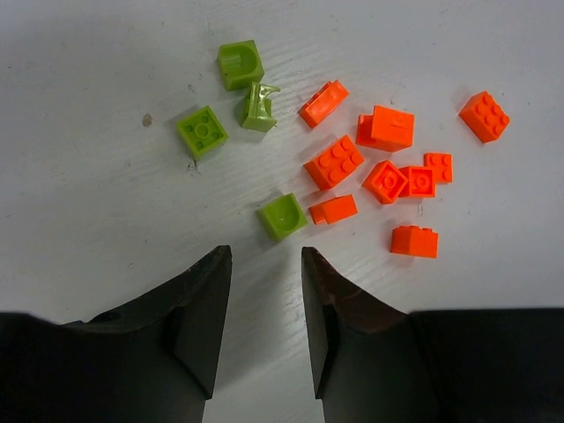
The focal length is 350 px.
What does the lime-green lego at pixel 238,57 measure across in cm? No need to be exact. 2 cm
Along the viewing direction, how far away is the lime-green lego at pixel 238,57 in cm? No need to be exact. 15 cm
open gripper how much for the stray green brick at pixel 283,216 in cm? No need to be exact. 2 cm
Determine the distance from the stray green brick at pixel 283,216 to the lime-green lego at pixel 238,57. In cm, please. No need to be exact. 7 cm
